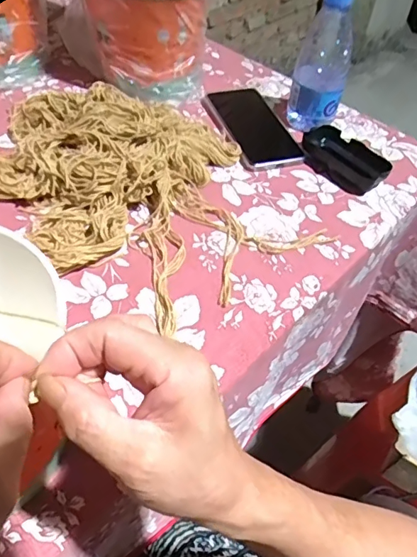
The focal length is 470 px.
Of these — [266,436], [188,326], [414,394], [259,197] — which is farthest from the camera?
[266,436]

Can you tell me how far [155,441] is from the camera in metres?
0.207

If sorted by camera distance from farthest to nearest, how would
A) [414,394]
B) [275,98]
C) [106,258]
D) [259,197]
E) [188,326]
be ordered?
[275,98] → [414,394] → [259,197] → [106,258] → [188,326]

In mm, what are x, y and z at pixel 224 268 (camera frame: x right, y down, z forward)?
(16, -10, 465)

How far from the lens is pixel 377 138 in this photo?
64.8 cm

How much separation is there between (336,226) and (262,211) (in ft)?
0.272

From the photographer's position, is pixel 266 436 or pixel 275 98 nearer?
pixel 275 98

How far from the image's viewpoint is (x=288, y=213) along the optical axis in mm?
529

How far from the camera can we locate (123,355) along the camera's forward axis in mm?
218

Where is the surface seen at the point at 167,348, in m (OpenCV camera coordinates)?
(-0.019, 0.032, 0.219)

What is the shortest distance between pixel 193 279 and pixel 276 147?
0.877 feet

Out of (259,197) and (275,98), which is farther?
(275,98)

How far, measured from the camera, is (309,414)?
1.239 m

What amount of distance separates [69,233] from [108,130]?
4.74 inches

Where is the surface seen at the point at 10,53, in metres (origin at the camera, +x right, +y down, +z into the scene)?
(-0.256, -0.291, 0.631)

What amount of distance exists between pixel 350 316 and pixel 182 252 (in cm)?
25.7

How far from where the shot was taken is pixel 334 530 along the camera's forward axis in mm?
265

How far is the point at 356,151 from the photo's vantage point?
0.589 meters

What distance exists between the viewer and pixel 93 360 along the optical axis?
224 mm

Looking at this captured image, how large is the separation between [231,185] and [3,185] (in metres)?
0.245

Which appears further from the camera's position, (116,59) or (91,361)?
(116,59)

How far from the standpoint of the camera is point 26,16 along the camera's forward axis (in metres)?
0.624

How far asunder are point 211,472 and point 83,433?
0.062m
